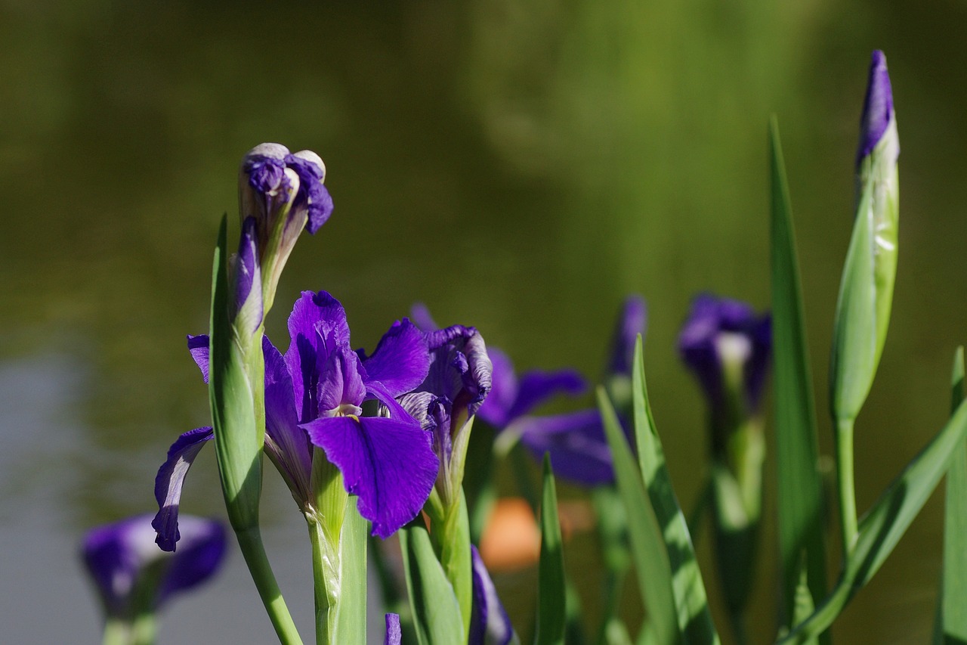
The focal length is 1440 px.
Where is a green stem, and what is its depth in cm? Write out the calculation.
Position in the image: (846, 485)
Edges: (843, 420), (848, 555)
Size in the image = √((848 − 843)² + (555 − 420)²) = 135 px
Physical size ≈ 5.5 cm
Depth = focal length × physical size / size in the image = 1440 × 5.5 / 135 = 58.7 cm
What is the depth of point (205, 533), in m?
0.789
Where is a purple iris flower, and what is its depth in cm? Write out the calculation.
Position in the image: (330, 417)
Edges: (158, 472), (424, 376)
Size in the image = √((424 − 158)² + (472 − 376)²) = 283 px
Physical size ≈ 10.3 cm
Depth = focal length × physical size / size in the image = 1440 × 10.3 / 283 = 52.4 cm
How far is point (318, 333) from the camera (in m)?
0.543
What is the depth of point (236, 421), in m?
0.488
